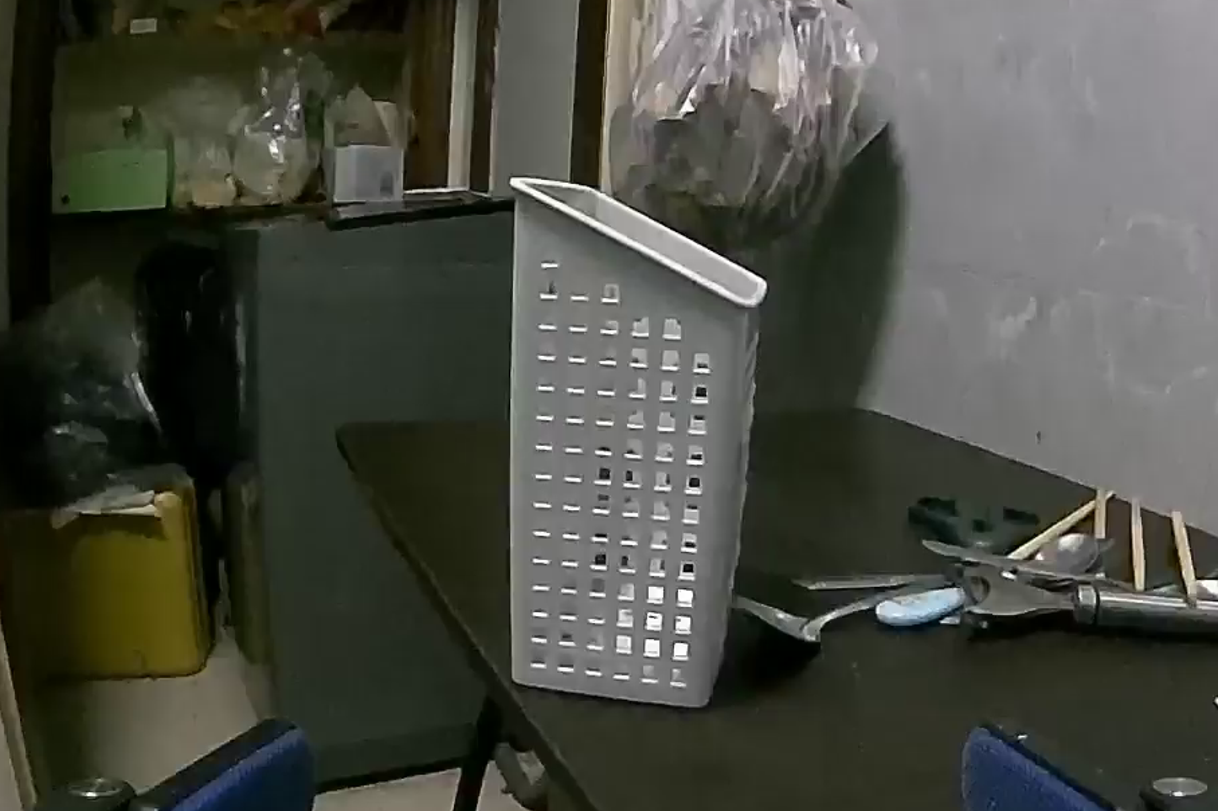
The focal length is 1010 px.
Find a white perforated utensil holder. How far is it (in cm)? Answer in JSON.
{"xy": [635, 462], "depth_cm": 32.8}
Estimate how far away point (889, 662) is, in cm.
39.7
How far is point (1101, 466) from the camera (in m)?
0.674
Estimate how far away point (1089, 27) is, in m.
0.632
